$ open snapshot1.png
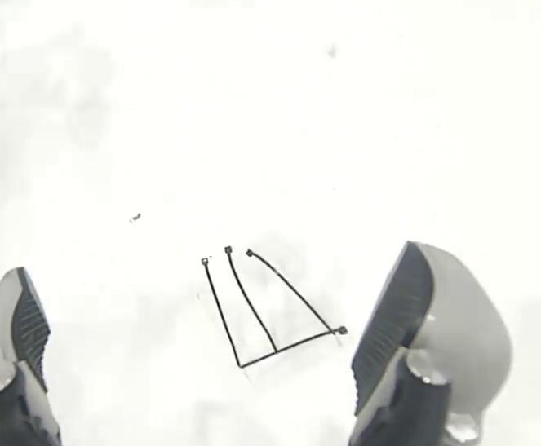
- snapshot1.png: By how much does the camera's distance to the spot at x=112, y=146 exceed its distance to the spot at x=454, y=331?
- Roughly 22.9 cm
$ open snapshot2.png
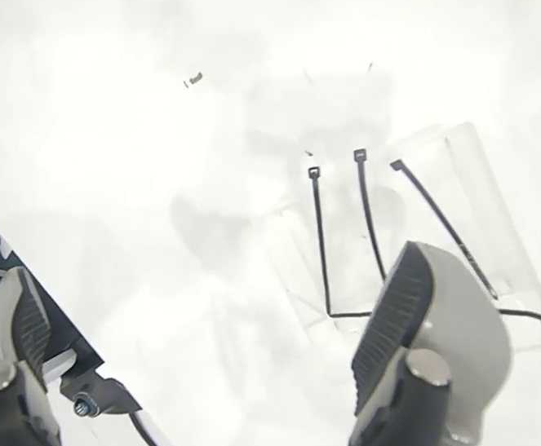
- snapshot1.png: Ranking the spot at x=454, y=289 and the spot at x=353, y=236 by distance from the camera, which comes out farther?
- The spot at x=353, y=236
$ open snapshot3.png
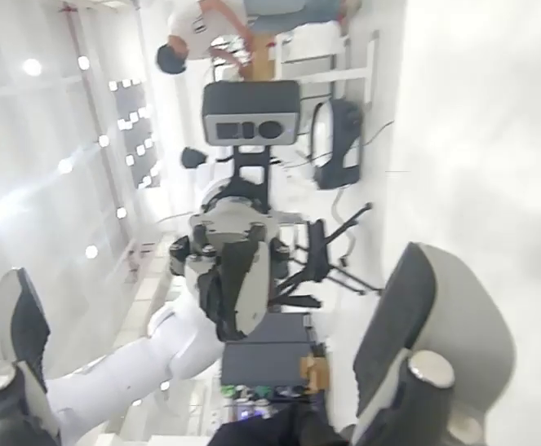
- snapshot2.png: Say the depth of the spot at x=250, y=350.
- Roughly 23.6 cm
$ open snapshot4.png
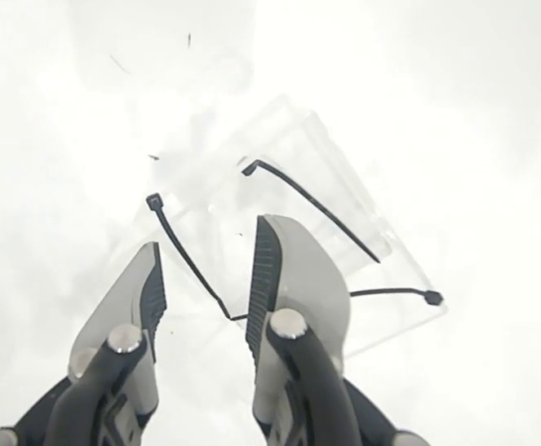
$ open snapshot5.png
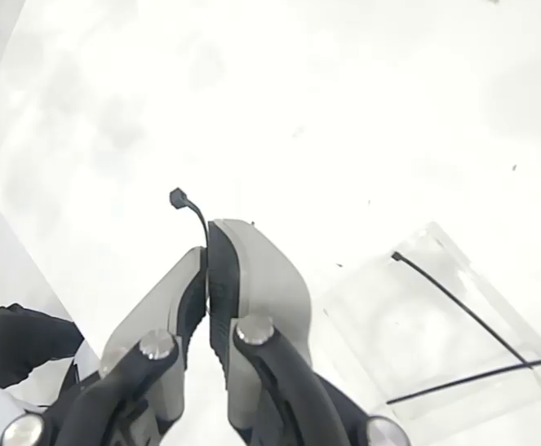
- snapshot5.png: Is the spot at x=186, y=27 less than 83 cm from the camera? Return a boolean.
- True
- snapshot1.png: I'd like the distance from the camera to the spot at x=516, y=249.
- Roughly 27.7 cm
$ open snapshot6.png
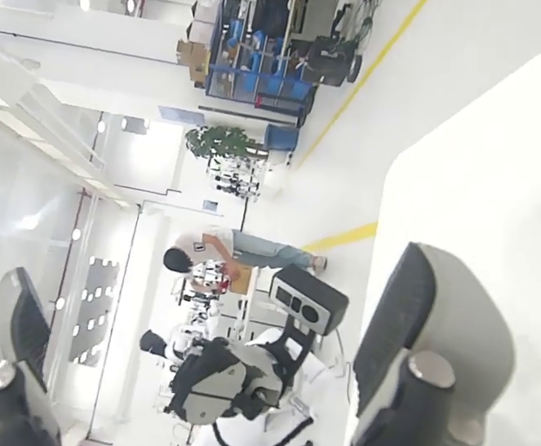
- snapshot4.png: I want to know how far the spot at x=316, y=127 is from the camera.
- Roughly 15.5 cm
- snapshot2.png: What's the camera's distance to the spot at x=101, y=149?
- Roughly 22.6 cm
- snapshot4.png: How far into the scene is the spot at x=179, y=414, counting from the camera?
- Roughly 22.1 cm
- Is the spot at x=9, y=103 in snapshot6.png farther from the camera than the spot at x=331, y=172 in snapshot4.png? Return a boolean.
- True
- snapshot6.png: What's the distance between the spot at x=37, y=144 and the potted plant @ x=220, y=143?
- Roughly 319.0 cm
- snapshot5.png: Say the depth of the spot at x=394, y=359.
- Roughly 24.4 cm
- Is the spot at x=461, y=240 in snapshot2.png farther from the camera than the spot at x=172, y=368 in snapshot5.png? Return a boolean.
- True
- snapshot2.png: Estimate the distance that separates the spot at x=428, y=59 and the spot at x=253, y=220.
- Roughly 11.3 cm
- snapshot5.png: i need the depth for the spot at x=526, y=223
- Roughly 23.2 cm
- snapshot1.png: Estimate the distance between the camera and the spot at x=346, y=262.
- Roughly 28.7 cm
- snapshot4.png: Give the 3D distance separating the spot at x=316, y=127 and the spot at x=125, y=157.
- Roughly 8.1 cm
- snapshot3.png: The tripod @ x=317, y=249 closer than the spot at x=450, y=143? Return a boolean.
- False
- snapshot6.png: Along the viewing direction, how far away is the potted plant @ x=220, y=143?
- Roughly 590.5 cm
